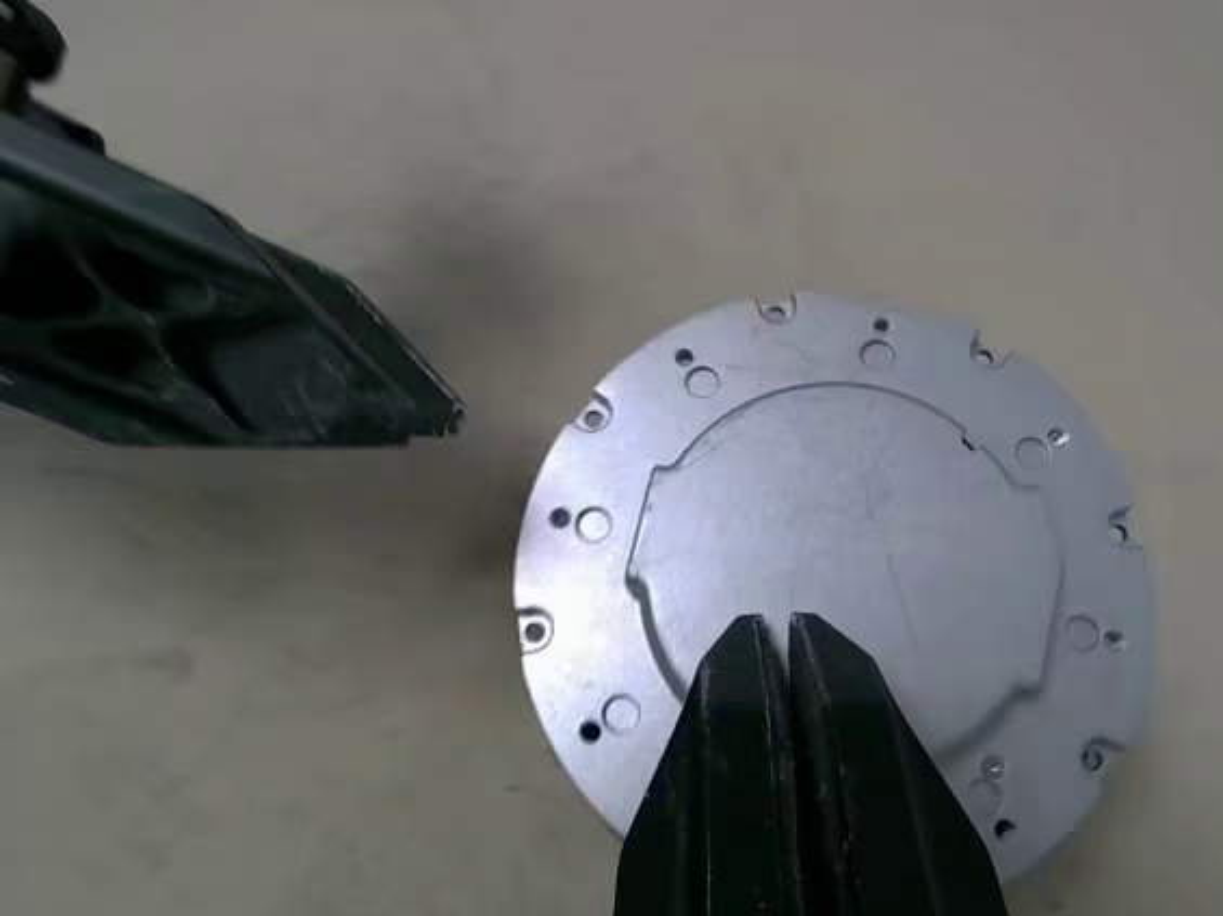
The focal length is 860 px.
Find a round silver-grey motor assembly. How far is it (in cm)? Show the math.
Pixel: (853, 464)
Edges: (521, 540), (1153, 615)
Apparent span = sqrt((1153 - 521)^2 + (615 - 540)^2) = 636 px
Real span ≈ 8.3 cm
Distance from the camera = focal length * real span / apparent span = 860 * 8.3 / 636 = 11.2 cm
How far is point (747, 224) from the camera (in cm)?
20.9
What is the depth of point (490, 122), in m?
0.219
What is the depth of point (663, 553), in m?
0.111
